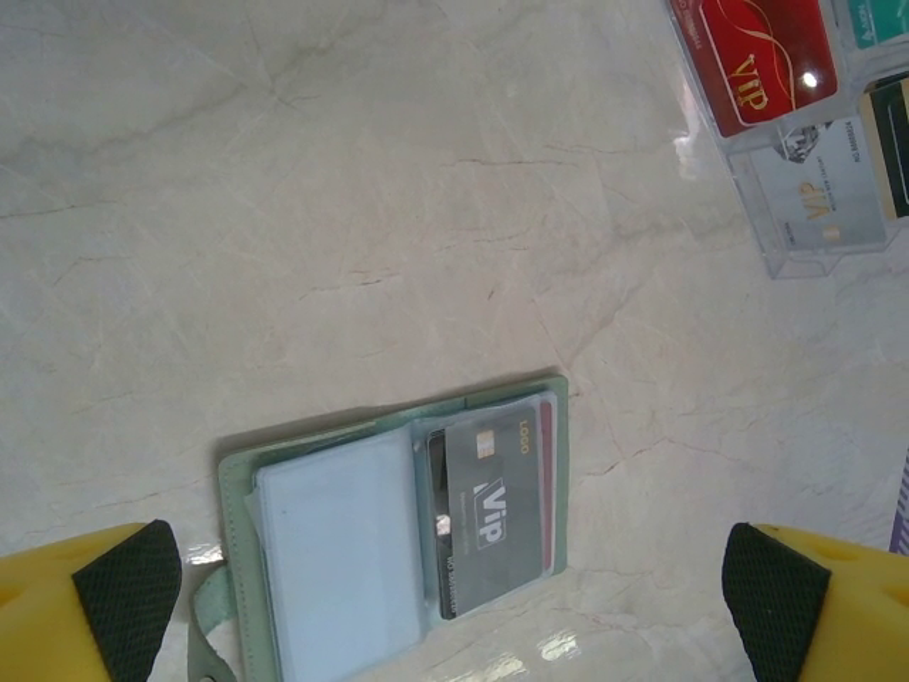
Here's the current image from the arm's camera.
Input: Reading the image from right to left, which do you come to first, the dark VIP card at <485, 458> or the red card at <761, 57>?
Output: the red card
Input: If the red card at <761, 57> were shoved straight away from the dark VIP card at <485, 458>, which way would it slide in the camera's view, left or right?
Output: right
